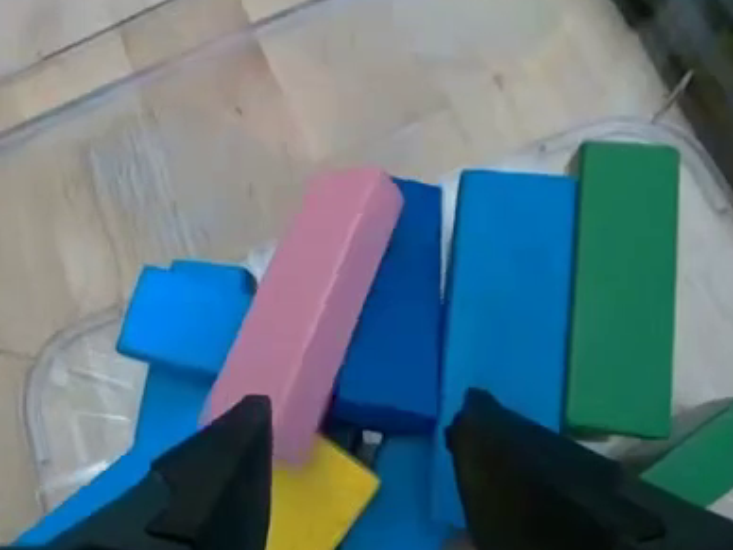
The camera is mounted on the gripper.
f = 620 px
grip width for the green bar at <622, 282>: 2.5 centimeters
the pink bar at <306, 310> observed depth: 14.5 centimeters
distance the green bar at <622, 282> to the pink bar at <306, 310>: 8.0 centimeters
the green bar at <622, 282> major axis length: 7.7 centimeters
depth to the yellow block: 15.0 centimeters
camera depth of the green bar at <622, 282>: 15.4 centimeters
